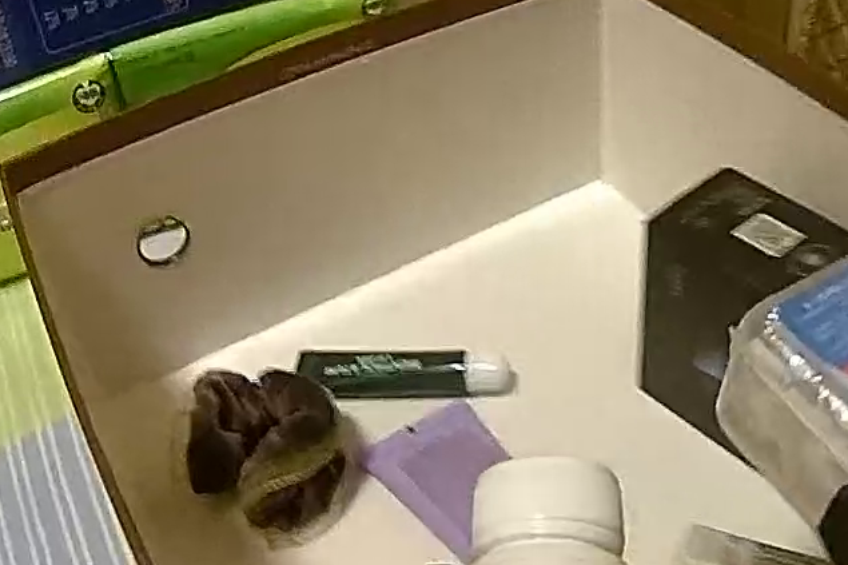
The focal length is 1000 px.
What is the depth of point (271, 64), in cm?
32.4
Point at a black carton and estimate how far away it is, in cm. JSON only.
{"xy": [733, 275], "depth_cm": 30.2}
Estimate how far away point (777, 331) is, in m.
0.17
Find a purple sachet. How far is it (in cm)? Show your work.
Pixel: (437, 465)
Edge pixels: (409, 510), (487, 428)
Size in pixels = √((487 - 409)² + (510 - 428)²) = 113 px
Actual size ≈ 4.0 cm
Depth = focal length × actual size / size in pixels = 1000 × 4.0 / 113 = 35.4 cm
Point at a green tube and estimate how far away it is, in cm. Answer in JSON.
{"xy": [399, 375], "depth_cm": 36.6}
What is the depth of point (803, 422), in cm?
16.3
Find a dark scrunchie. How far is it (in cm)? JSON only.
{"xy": [270, 449], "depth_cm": 30.8}
